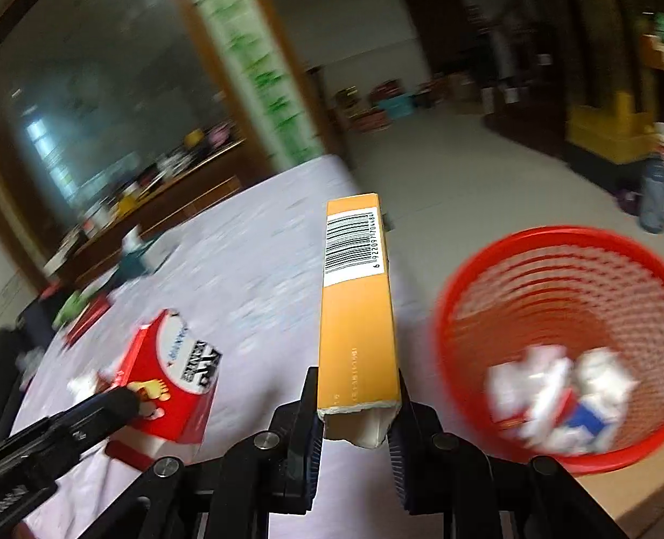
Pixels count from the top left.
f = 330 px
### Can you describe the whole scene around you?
My gripper is holding an orange carton near a table with a light cloth, where a red and white package sits on the left. A red basket with some crumpled white items in it is on the right. Behind them are a large mirror over a cluttered wooden dresser and a pale floor leading to more belongings at the back.

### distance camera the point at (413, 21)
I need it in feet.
11 feet.

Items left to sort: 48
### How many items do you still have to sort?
I still have 48 items to sort.

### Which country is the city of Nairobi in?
Nairobi is in Kenya.

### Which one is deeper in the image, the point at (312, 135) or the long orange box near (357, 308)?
The point at (312, 135) lies farther out.

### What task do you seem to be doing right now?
Clearing packaging off a table

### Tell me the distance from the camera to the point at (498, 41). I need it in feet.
Depth: 7 feet.

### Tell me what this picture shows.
A black gripper holds a slim orange box with a barcode above a table covered in a pale cloth, with a red plastic basket to the right.

